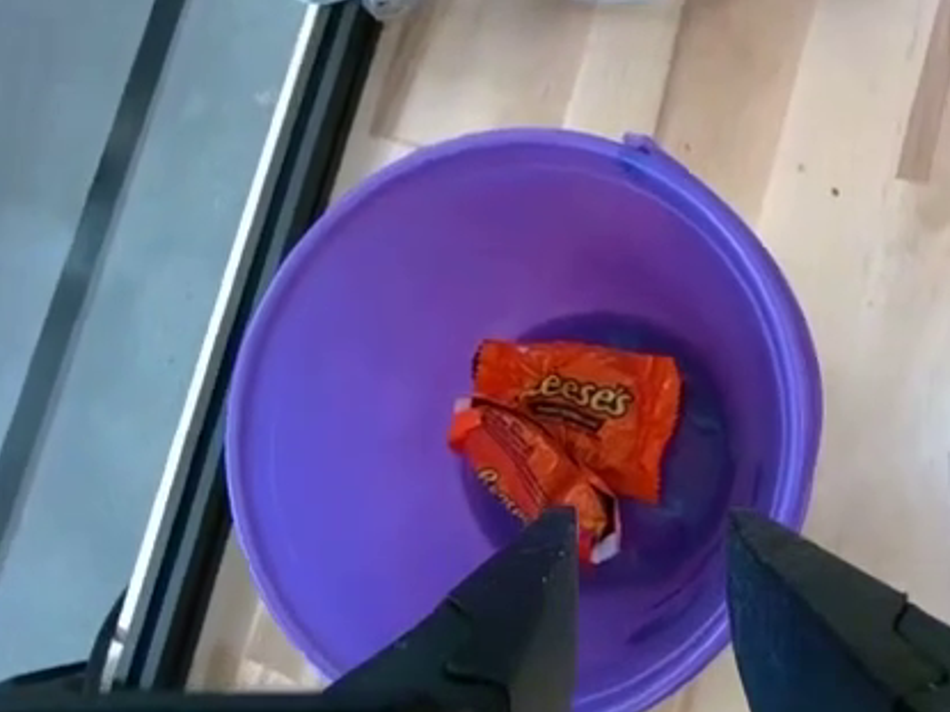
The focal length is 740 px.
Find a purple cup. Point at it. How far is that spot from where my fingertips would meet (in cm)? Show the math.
Where the fingertips would meet: pixel (654, 540), depth ≈ 11.0 cm
Purple cup: pixel (339, 383), depth ≈ 22.1 cm
Forward = object depth − fingertip depth = 22.1 − 11.0 = 11.1 cm
Right of the fingertips ≈ -8.4 cm
Down from the fingertips ≈ -2.7 cm
Distance = √(forward² + right² + down²) = √(11.1² + (-8.4)² + (-2.7)²) = 14.2 cm
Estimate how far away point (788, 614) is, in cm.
7.9
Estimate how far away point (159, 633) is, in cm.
30.8
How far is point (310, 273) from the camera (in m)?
0.20
